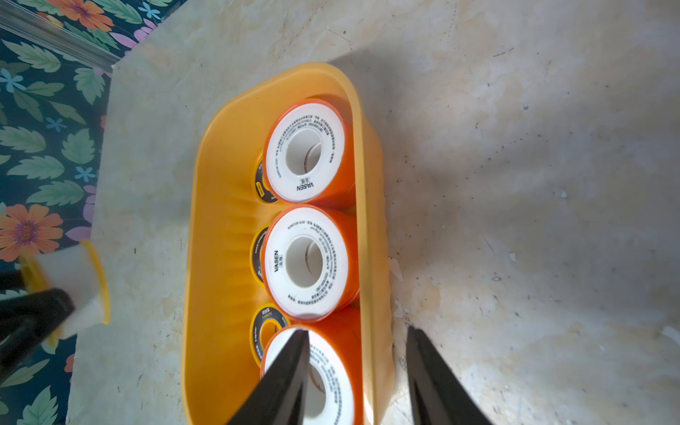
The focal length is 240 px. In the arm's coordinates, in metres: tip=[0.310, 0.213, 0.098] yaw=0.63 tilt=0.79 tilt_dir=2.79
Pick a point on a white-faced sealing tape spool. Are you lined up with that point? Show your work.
White-faced sealing tape spool: pixel (310, 255)
Spot straight below the gripper: (378, 324)
Offset right in the picture ≈ -0.053 m
Offset up in the picture ≈ 0.030 m
Picture right, in the arm's axes = (cos(yaw), sin(yaw)) = (cos(0.63), sin(0.63)) = (0.808, 0.589)
Picture up, in the arm's axes = (-sin(yaw), cos(yaw)) = (-0.589, 0.808)
Move = offset right * picture right + offset up * picture up = -0.053 * (0.808, 0.589) + 0.030 * (-0.589, 0.808) = (-0.060, -0.007) m
New position = tip + move = (0.310, 0.213) + (-0.060, -0.007) = (0.250, 0.206) m
Distance to move = sqrt((-0.060)^2 + (-0.007)^2) = 0.060 m
Lined up (within 0.02 m)? 0.060 >= 0.02, so no
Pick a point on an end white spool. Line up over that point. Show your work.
End white spool: pixel (305, 149)
Spot straight below the gripper: (378, 324)
Offset right in the picture ≈ -0.062 m
Offset up in the picture ≈ 0.103 m
Picture right, in the arm's axes = (cos(yaw), sin(yaw)) = (cos(0.63), sin(0.63)) = (0.808, 0.589)
Picture up, in the arm's axes = (-sin(yaw), cos(yaw)) = (-0.589, 0.808)
Move = offset right * picture right + offset up * picture up = -0.062 * (0.808, 0.589) + 0.103 * (-0.589, 0.808) = (-0.111, 0.047) m
New position = tip + move = (0.310, 0.213) + (-0.111, 0.047) = (0.199, 0.260) m
Distance to move = sqrt((-0.111)^2 + 0.047^2) = 0.121 m
Lined up before moving (within 0.02 m)? 0.121 >= 0.02, so no
